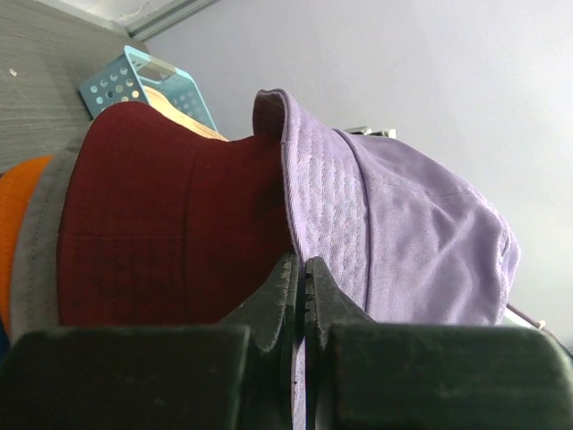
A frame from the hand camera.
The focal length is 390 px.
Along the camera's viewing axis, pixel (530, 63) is 70 cm out.
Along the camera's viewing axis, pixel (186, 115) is 66 cm out.
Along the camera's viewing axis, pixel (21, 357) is 3 cm out.
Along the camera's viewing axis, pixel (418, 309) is 17 cm out.
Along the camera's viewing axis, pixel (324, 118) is 78 cm out.
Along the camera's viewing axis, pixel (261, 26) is 75 cm out.
